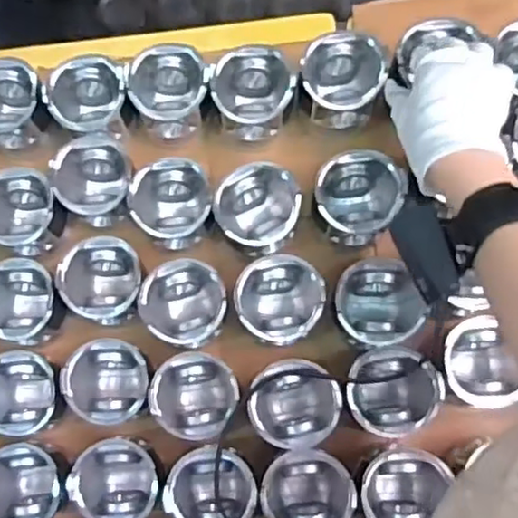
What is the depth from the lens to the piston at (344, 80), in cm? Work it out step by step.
Edges: (344, 30), (344, 129)
Actual size across the view: about 10.1 cm
Apparent size = 129 - 30 = 99 px
Focal length: about 650 px
Depth = focal length * actual size / apparent size = 650 * 10.1 / 99 = 66.3 cm
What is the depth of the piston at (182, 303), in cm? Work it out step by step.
Edges: (183, 258), (183, 349)
Actual size across the view: about 9.3 cm
Apparent size = 349 - 258 = 91 px
Depth = focal length * actual size / apparent size = 650 * 9.3 / 91 = 66.4 cm
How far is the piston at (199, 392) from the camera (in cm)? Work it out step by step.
Edges: (193, 351), (193, 443)
Actual size across the view: about 9.1 cm
Apparent size = 443 - 351 = 92 px
Depth = focal length * actual size / apparent size = 650 * 9.1 / 92 = 64.3 cm
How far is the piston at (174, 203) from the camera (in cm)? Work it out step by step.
Edges: (170, 157), (170, 249)
Actual size across the view: about 9.5 cm
Apparent size = 249 - 157 = 92 px
Depth = focal length * actual size / apparent size = 650 * 9.5 / 92 = 67.1 cm
